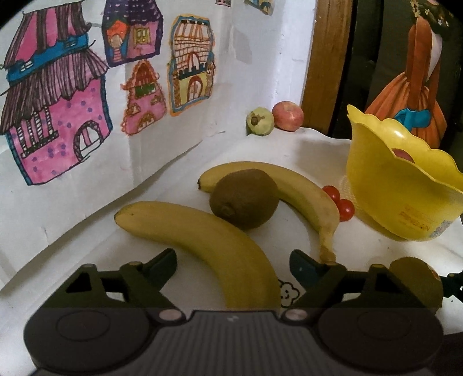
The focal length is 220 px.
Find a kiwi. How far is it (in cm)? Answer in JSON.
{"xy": [245, 199], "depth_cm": 17.1}
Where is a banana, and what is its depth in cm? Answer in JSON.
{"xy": [249, 283], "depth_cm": 12.4}
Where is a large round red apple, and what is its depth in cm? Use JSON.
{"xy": [288, 115], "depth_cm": 39.2}
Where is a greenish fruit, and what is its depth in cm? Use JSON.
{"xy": [259, 120], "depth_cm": 35.4}
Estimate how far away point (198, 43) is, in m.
0.17
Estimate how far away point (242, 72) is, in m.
0.29
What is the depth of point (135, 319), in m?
0.06
